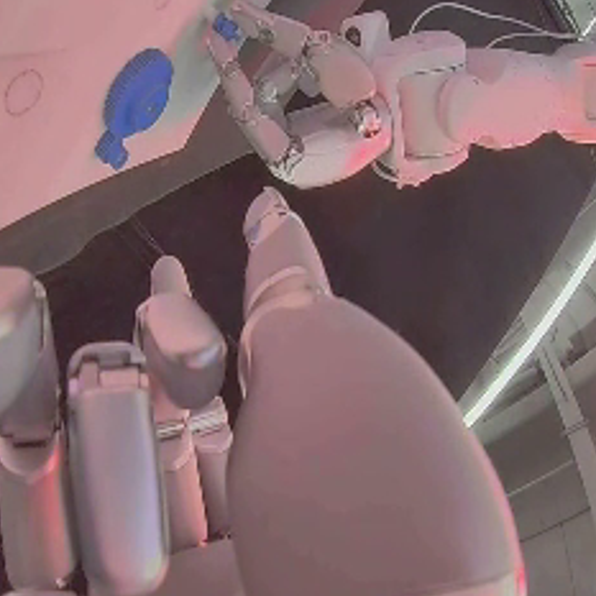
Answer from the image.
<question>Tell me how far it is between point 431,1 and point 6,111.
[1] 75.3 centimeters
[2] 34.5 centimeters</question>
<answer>[1] 75.3 centimeters</answer>
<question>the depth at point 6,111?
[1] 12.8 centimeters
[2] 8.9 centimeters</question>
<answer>[1] 12.8 centimeters</answer>
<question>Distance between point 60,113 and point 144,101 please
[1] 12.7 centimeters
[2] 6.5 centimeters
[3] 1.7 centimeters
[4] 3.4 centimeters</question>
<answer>[2] 6.5 centimeters</answer>
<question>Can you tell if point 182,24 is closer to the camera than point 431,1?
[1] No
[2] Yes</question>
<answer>[2] Yes</answer>
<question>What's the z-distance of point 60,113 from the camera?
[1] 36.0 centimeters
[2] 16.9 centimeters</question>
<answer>[2] 16.9 centimeters</answer>
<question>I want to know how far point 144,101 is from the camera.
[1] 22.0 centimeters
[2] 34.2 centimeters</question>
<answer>[1] 22.0 centimeters</answer>
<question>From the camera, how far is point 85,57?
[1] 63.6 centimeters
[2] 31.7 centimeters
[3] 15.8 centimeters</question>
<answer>[3] 15.8 centimeters</answer>
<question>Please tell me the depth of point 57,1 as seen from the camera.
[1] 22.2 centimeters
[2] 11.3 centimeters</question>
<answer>[2] 11.3 centimeters</answer>
